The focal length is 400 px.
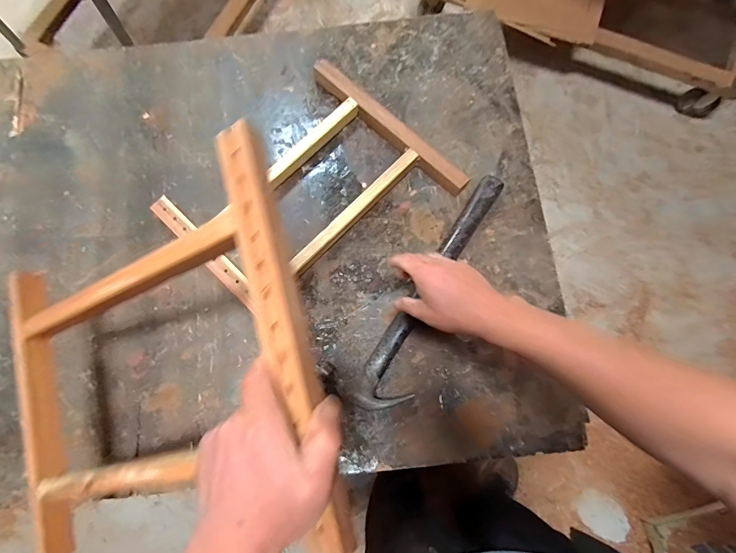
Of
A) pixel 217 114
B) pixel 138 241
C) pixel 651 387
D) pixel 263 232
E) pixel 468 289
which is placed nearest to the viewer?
pixel 263 232

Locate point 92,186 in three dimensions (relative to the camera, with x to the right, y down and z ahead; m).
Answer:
(-0.455, -0.146, 0.641)

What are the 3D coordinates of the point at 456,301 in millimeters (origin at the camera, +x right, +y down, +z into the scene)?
(95, 29, 440)

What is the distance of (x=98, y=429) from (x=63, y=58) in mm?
657

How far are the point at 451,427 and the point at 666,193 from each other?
53.08 inches

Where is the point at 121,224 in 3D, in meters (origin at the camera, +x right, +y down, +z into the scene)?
(-0.397, -0.081, 0.623)

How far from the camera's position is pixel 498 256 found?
63.6cm

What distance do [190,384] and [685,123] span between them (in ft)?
5.962

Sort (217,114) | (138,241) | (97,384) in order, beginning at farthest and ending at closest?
(217,114)
(138,241)
(97,384)

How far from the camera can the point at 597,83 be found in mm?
1575

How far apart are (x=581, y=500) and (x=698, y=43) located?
5.183 ft

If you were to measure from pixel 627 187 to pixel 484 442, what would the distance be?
1.266 metres

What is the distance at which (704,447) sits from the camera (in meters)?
0.301

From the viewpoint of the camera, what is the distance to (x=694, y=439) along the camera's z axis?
1.003 feet

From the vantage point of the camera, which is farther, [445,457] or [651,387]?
[445,457]

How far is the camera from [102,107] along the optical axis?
68.1 centimetres

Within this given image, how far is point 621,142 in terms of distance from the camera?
1482mm

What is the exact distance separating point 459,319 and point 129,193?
0.560 metres

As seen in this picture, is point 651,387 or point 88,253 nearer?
point 651,387

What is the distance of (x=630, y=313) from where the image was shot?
133.5cm

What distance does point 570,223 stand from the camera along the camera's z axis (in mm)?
1376

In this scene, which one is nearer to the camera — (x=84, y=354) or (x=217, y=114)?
(x=84, y=354)

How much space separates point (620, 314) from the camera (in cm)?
133.7
